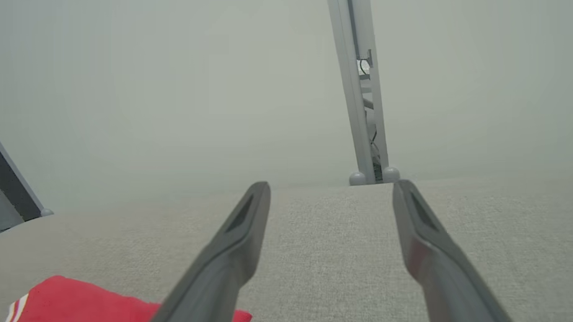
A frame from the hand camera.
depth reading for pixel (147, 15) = 0.671 metres
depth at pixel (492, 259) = 0.226 metres
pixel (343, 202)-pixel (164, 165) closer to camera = Pixel (343, 202)
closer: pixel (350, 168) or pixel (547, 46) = Pixel (547, 46)
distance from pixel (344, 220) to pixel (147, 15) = 0.610 metres
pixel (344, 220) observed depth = 0.333 metres
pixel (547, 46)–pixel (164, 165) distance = 0.882 metres
